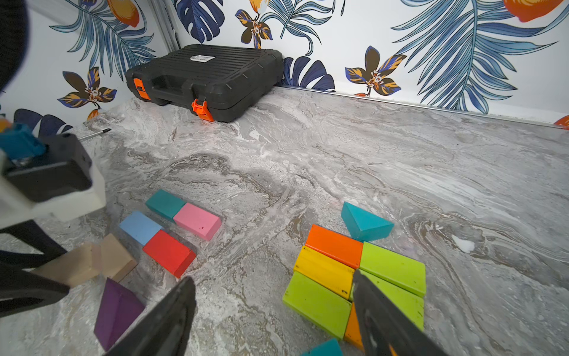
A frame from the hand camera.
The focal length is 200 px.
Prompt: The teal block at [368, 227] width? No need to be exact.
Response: To fit around the teal block at [368, 227], the fingers should spread 34 millimeters.

